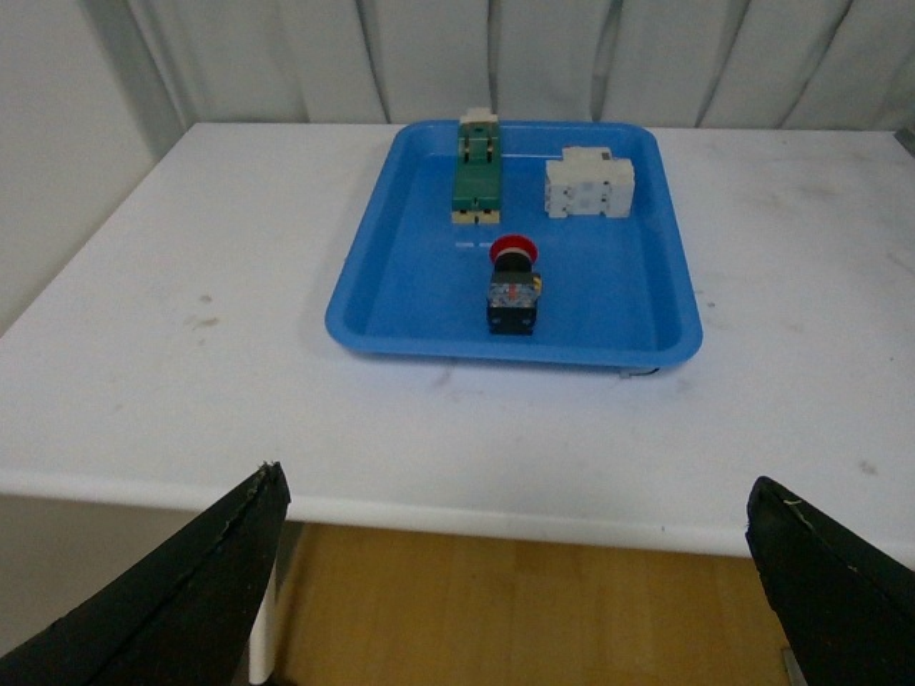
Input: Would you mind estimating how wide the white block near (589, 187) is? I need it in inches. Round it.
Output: 3 in.
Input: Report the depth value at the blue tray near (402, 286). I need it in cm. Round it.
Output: 47 cm.
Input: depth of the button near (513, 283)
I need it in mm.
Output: 421 mm.
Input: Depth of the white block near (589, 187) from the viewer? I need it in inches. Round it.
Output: 20 in.
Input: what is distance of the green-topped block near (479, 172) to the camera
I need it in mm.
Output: 529 mm.
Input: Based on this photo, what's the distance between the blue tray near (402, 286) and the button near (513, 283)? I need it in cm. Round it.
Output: 10 cm.
